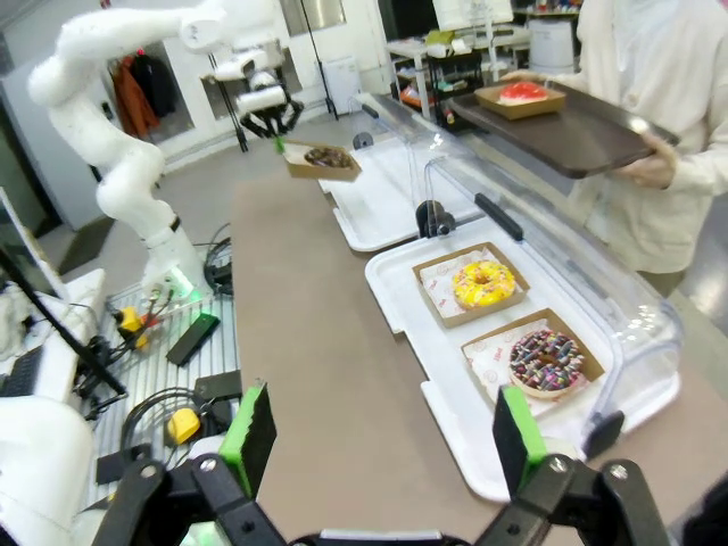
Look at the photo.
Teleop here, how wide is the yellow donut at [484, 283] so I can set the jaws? Width-wise, the yellow donut at [484, 283] comes in at 8.9 cm.
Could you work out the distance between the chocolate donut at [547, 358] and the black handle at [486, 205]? The black handle at [486, 205] lies at a distance from the chocolate donut at [547, 358] of about 20.0 cm.
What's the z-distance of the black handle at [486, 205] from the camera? The distance from the camera to the black handle at [486, 205] is 45.3 cm.
